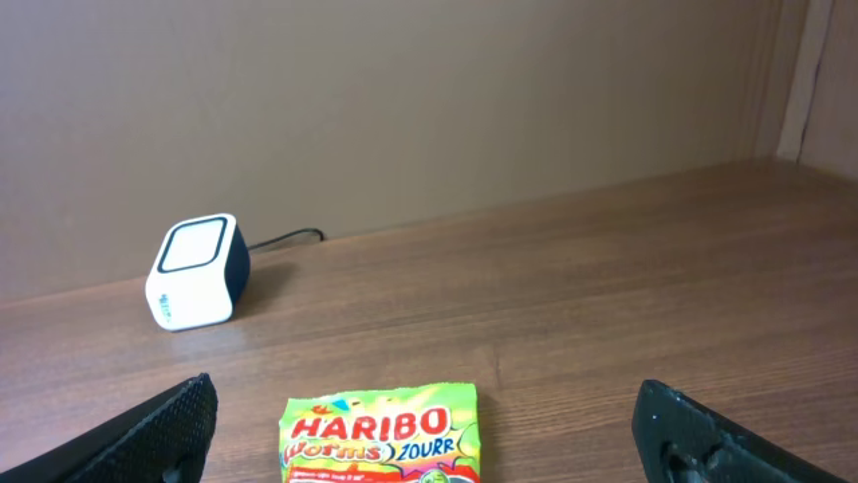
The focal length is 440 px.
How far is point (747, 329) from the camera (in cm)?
34.1
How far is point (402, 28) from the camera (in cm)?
52.8
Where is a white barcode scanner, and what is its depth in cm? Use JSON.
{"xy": [201, 269], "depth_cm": 47.6}
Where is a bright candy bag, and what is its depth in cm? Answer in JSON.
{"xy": [397, 435], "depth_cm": 28.0}
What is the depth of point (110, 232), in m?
0.61
